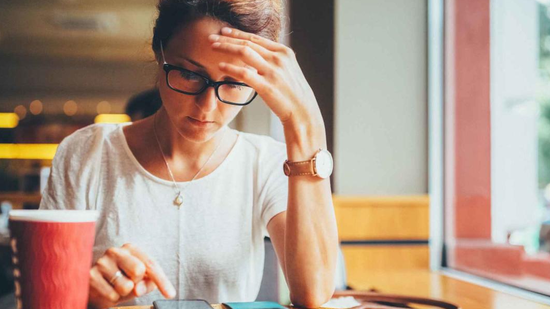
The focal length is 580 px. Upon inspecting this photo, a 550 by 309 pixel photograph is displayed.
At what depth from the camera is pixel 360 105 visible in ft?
10.2

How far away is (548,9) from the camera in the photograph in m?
3.24

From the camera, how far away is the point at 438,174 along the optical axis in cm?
315

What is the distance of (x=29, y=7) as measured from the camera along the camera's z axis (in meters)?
7.34

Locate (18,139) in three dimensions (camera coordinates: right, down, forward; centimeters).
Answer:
(-444, -26, 1021)

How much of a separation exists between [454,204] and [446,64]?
767mm

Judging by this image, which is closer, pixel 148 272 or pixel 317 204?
pixel 148 272

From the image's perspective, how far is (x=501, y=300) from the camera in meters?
1.94

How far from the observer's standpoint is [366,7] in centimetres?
311

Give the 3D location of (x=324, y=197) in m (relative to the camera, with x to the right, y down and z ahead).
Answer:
(0.09, 0.08, 1.04)

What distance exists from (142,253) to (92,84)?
9.86 m

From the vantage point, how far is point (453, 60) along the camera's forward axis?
3.18 meters

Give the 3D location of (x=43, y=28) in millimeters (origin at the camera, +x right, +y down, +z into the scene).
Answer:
(-3217, -1761, 8220)

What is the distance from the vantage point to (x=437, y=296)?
6.62 feet

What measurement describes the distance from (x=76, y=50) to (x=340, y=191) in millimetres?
7332

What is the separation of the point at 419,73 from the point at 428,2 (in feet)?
1.29

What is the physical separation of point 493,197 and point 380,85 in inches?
35.2

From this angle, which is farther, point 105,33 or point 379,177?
point 105,33

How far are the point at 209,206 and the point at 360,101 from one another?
1.95 metres

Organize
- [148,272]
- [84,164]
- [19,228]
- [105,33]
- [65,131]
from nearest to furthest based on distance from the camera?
[19,228] < [148,272] < [84,164] < [105,33] < [65,131]

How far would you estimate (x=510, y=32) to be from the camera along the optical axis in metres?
3.30

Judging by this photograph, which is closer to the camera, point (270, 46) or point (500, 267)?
point (270, 46)

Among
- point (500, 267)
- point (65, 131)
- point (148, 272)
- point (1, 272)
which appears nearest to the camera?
point (148, 272)
